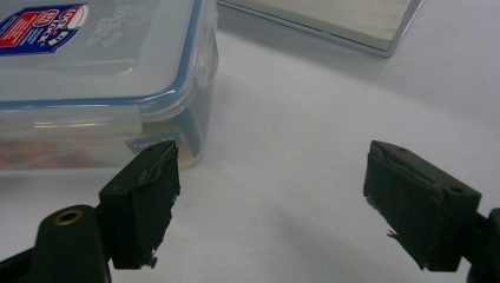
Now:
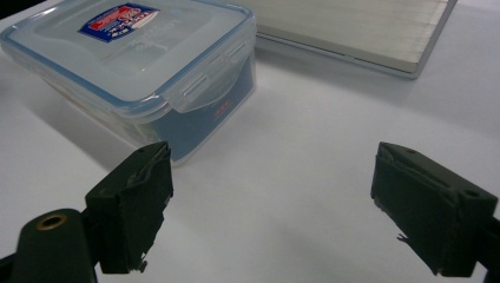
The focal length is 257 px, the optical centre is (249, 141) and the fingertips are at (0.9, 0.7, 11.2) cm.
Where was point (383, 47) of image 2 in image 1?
[359, 24]
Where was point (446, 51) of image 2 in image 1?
[421, 30]
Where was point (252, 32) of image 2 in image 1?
[215, 1]
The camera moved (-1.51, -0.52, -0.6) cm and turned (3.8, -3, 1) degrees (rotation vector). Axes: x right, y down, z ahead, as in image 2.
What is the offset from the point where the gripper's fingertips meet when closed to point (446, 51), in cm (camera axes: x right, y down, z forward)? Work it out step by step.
Match in image 1: (421, 30)
Lens distortion: small
With the camera's turn undone = (421, 30) rotated by (-3.8, 3, -1) degrees = (434, 43)
Shift in x = 434 − 446 = -12 px
Pixels from centre = 434 − 249 = 185 px
Depth = (focal length × move right − pixels from centre × move ahead) ÷ shift = (257 × (-1.51) − 185 × (-0.6)) ÷ (-12) = (-388.07 − (-111)) ÷ (-12) = -277.07 ÷ (-12) = 23.1 cm
Right of the camera ≈ 17.9 cm
Down from the camera ≈ -8.2 cm
From the fingertips = (right, down, depth) − fingertips = (17.9, -8.2, 23.1) − (0.9, 0.7, 11.2) = (17.0, -8.9, 11.9) cm
Between the fingers? no
